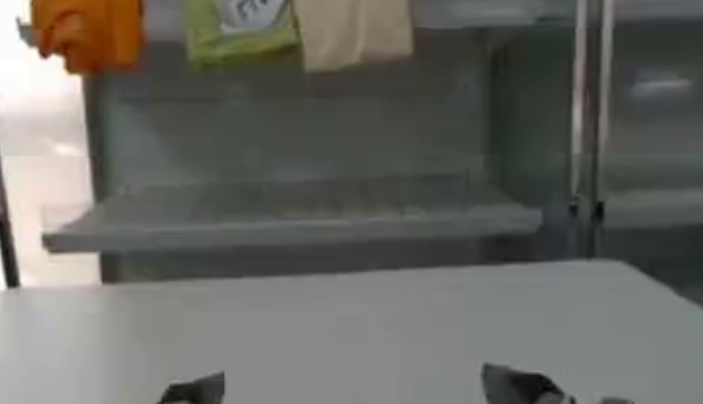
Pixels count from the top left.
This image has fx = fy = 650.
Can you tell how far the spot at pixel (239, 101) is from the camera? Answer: Its depth is about 1.51 m.
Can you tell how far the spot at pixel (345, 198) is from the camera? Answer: It's about 1.36 m away.
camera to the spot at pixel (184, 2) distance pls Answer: It's roughly 1.12 m from the lens.
